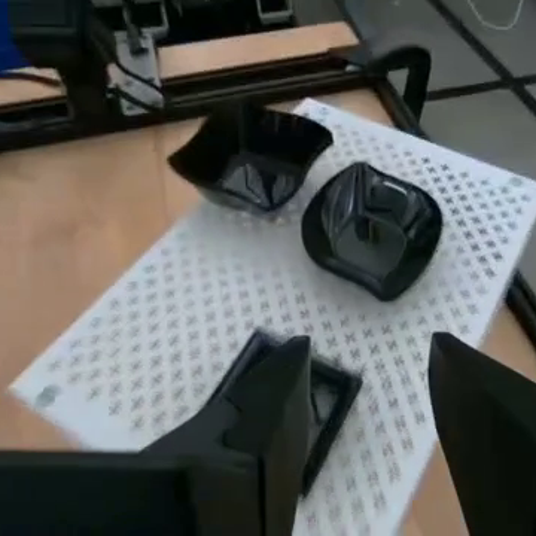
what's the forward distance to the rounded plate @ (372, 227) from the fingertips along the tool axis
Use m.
0.194
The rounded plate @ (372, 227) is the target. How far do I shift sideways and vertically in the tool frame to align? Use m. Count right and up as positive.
(0.022, -0.025)
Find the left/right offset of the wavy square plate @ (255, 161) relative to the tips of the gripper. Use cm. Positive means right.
-5.7
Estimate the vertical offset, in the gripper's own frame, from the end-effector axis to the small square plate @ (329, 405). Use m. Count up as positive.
-0.090
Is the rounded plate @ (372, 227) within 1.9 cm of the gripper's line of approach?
No
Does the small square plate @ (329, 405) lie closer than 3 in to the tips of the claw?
No
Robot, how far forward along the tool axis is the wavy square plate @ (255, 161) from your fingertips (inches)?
9.9
